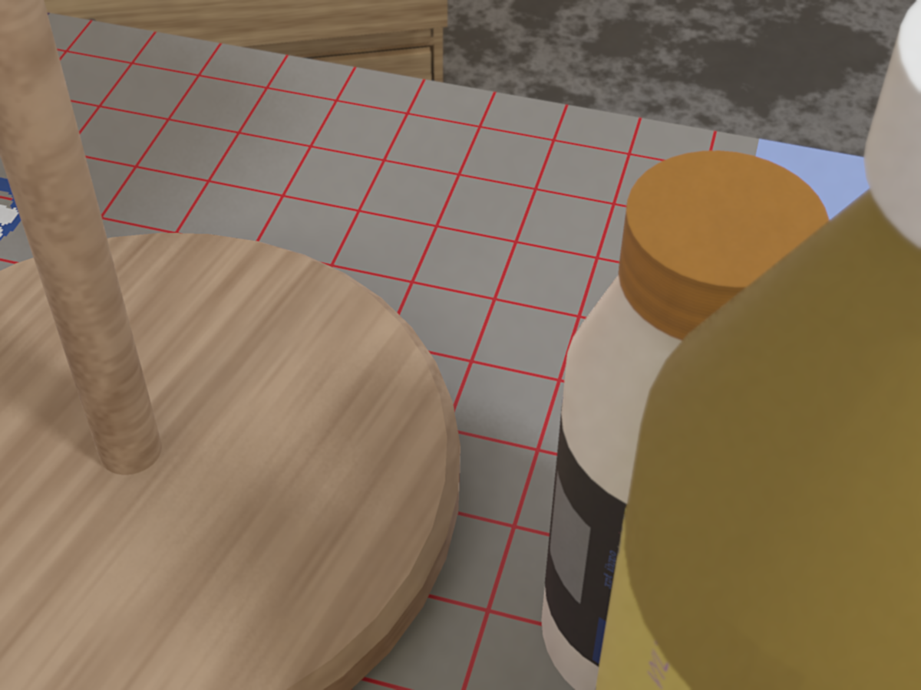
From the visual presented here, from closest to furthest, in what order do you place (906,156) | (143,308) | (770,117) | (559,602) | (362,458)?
(906,156) < (559,602) < (362,458) < (143,308) < (770,117)

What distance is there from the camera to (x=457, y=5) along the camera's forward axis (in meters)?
1.92

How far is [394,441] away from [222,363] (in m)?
0.05

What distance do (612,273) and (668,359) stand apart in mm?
196

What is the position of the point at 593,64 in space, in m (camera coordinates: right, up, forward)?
(0.183, 0.387, 1.825)

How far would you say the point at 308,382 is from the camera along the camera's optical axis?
0.31 m

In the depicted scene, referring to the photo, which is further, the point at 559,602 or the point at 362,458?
the point at 362,458

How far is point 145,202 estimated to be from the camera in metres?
0.38

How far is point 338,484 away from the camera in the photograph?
293 mm

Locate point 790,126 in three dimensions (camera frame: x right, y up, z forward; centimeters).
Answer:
(43.1, 28.6, 173.5)

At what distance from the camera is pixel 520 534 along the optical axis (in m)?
0.30

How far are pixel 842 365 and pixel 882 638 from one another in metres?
0.03

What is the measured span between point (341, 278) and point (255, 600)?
0.09 meters

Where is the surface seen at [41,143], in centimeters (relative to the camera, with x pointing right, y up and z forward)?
(-7.1, 3.4, 22.5)

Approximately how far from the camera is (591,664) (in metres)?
0.26

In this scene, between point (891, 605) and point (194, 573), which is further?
point (194, 573)

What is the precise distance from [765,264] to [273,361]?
0.15 meters

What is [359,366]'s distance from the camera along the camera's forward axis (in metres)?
0.32

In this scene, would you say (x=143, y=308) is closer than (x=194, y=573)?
No

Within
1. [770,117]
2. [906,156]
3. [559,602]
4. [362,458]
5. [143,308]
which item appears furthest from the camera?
[770,117]

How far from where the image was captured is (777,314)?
0.448 ft

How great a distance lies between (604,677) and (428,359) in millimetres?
139

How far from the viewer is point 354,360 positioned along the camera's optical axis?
0.32 meters
